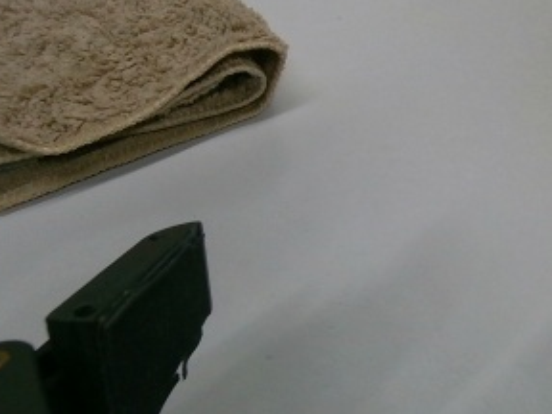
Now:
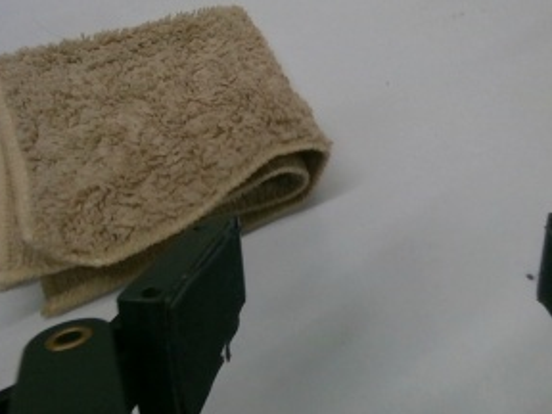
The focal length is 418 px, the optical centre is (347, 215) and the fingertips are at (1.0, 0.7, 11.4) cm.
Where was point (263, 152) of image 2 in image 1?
[220, 48]
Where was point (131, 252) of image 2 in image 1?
[83, 142]
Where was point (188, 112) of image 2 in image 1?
[140, 25]
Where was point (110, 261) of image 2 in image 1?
[60, 150]
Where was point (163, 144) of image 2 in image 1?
[115, 52]
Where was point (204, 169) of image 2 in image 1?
[159, 73]
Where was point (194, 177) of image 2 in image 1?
[149, 79]
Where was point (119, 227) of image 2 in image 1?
[70, 118]
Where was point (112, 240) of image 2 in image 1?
[61, 131]
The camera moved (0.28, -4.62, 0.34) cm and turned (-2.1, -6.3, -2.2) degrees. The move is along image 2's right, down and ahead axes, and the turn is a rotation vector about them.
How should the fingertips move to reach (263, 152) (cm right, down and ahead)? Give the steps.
Match in image 1: (220, 48)
Lens distortion: small
Corrected for the turn = (220, 48) rotated by (2.1, 6.3, 2.2) degrees = (274, 31)
Shift in y = 31 - 152 = -121 px
Pixels from centre = 31 - 215 = -184 px
Depth = (focal length * move down - pixels from centre * move ahead) / shift = (418 * (-4.62) - (-184) * 0.34) / (-121) = (-1931.16 - (-62.56)) / (-121) = -1868.6 / (-121) = 15.4 cm
Right of the camera = (x - centre x) * depth / focal length = (263 - 347) * 15.4 / 418 = -3.1 cm
Down from the camera = (y - centre y) * depth / focal length = (152 - 215) * 15.4 / 418 = -2.3 cm
Offset = (right, down, depth) - fingertips = (-3.1, -2.3, 15.4) - (1.0, 0.7, 11.4) = (-4.1, -3.0, 4.0) cm
Between the fingers? no
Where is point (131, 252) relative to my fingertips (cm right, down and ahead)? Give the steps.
Match in image 1: (83, 142)
Lens distortion: small
Corrected for the turn = (83, 142) rotated by (2.1, 6.3, 2.2) degrees = (145, 122)
Shift in y = 122 - 252 = -130 px
Pixels from centre = 122 - 215 = -93 px
Depth = (focal length * move down - pixels from centre * move ahead) / shift = (418 * (-4.62) - (-93) * 0.34) / (-130) = (-1931.16 - (-31.62)) / (-130) = -1899.54 / (-130) = 14.6 cm
Right of the camera = (x - centre x) * depth / focal length = (131 - 347) * 14.6 / 418 = -7.5 cm
Down from the camera = (y - centre y) * depth / focal length = (252 - 215) * 14.6 / 418 = 1.3 cm
Offset = (right, down, depth) - fingertips = (-7.5, 1.3, 14.6) - (1.0, 0.7, 11.4) = (-8.5, 0.6, 3.2) cm
Between the fingers? no
